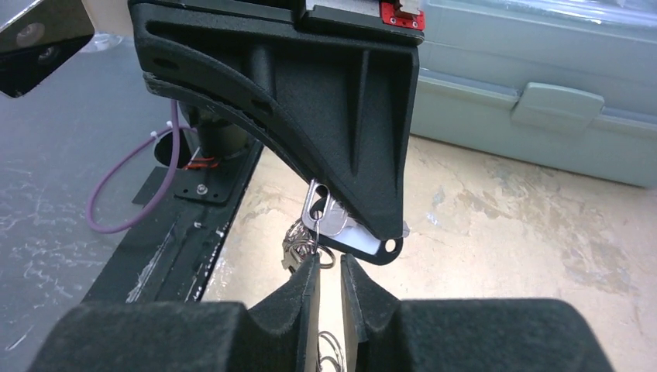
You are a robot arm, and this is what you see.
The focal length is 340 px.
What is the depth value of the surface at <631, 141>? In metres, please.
Approx. 0.430 metres
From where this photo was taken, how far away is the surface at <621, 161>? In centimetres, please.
Approx. 46.0 centimetres
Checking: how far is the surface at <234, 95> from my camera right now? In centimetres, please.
Approx. 11.7 centimetres
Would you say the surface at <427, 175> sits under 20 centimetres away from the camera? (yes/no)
No
